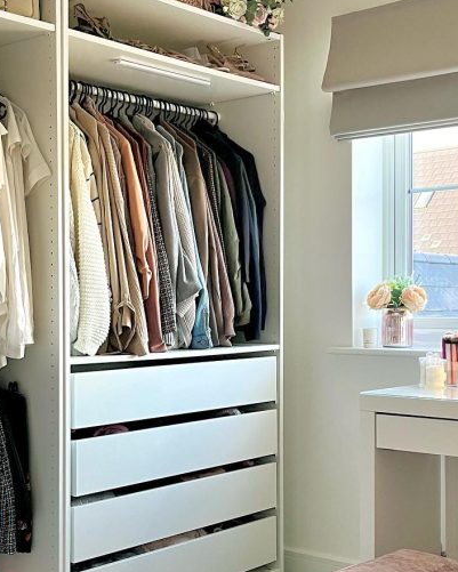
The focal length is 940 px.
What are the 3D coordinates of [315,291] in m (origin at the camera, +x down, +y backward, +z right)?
(0.02, -3.75, 0.35)

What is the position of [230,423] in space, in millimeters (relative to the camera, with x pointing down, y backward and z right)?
(493, -3374, 4)

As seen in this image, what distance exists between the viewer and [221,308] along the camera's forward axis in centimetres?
341

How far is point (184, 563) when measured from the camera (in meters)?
3.17

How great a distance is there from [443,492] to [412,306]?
684 millimetres

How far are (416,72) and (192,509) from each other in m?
1.70

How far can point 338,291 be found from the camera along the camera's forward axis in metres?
3.68

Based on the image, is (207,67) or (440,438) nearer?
(440,438)

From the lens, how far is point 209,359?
3.56m

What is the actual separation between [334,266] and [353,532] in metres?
1.03

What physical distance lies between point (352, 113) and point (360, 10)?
387 mm

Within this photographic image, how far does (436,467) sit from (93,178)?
1542mm

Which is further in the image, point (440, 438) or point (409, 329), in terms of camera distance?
point (409, 329)

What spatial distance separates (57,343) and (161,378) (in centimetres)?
45

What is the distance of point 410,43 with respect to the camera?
3325mm

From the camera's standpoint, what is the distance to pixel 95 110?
313cm

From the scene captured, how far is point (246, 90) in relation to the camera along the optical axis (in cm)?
358

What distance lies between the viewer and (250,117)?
12.1 feet

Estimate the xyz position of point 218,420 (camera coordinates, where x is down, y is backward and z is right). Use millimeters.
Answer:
(479, -3336, -36)

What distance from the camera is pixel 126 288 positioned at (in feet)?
9.88

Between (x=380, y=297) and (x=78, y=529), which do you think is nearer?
(x=78, y=529)
